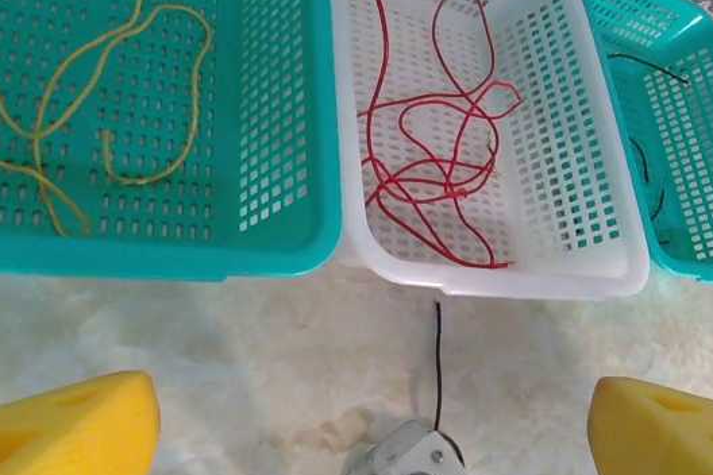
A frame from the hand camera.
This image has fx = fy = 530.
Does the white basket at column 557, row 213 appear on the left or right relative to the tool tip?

right

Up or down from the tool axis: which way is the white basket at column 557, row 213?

Down

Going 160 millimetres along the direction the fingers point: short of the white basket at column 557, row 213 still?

Yes

